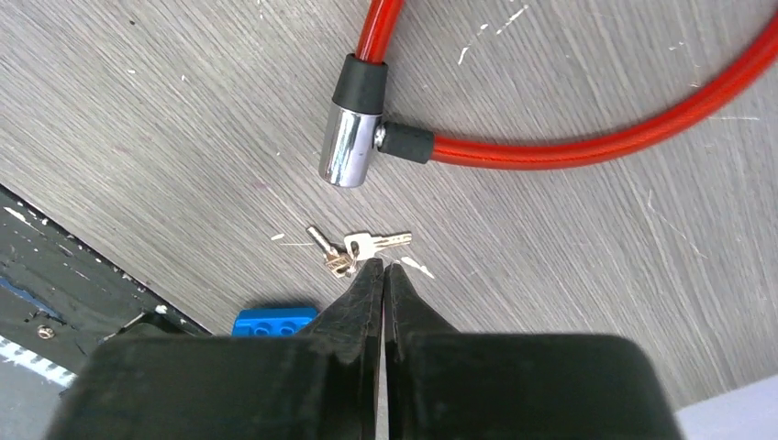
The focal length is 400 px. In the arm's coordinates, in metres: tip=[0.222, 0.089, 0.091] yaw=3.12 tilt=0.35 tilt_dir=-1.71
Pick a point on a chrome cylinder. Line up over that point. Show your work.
Chrome cylinder: at (347, 150)
Where the gripper would land: (379, 175)
Offset right in the picture ≈ -0.016 m
Offset up in the picture ≈ 0.024 m
Picture right, in the arm's axes = (cos(yaw), sin(yaw)) = (cos(3.12), sin(3.12)) = (-1.000, 0.022)
Picture up, in the arm's axes = (-sin(yaw), cos(yaw)) = (-0.022, -1.000)
Move = offset right · picture right + offset up · picture up = -0.016 · (-1.000, 0.022) + 0.024 · (-0.022, -1.000) = (0.015, -0.024) m
New position = tip + move = (0.222, 0.089) + (0.015, -0.024) = (0.237, 0.065) m
Distance to move = √(0.015² + (-0.024)²) = 0.028 m
Lined up to begin with (within 0.02 m)? 0.028 ≥ 0.02, so no
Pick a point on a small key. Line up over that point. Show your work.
Small key: at (365, 245)
Where the gripper would land: (379, 175)
Offset right in the picture ≈ -0.009 m
Offset up in the picture ≈ -0.045 m
Picture right, in the arm's axes = (cos(yaw), sin(yaw)) = (cos(3.12), sin(3.12)) = (-1.000, 0.022)
Picture up, in the arm's axes = (-sin(yaw), cos(yaw)) = (-0.022, -1.000)
Move = offset right · picture right + offset up · picture up = -0.009 · (-1.000, 0.022) + (-0.045) · (-0.022, -1.000) = (0.010, 0.045) m
New position = tip + move = (0.222, 0.089) + (0.010, 0.045) = (0.232, 0.134) m
Distance to move = √(0.010² + 0.045²) = 0.046 m
Lined up to begin with (within 0.02 m)? 0.046 ≥ 0.02, so no
